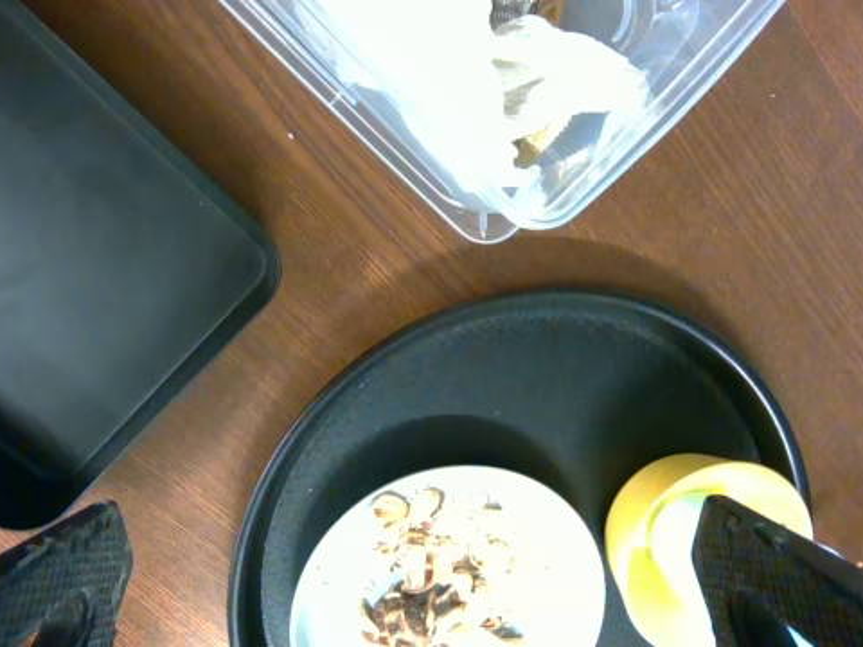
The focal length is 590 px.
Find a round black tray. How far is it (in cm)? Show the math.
Position in the image: (552, 385)
Edge pixels: (247, 512), (750, 370)
Apparent span = √((750 − 247)² + (512 − 370)²) = 523 px
Physical span ≈ 30.6 cm
Depth = focal length × physical span ÷ apparent span = 590 × 30.6 ÷ 523 = 34.5 cm
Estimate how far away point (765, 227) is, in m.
0.36
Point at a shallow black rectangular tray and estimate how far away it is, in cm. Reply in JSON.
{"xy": [62, 268], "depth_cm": 29.1}
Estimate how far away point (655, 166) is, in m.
0.34
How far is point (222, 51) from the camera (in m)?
0.29
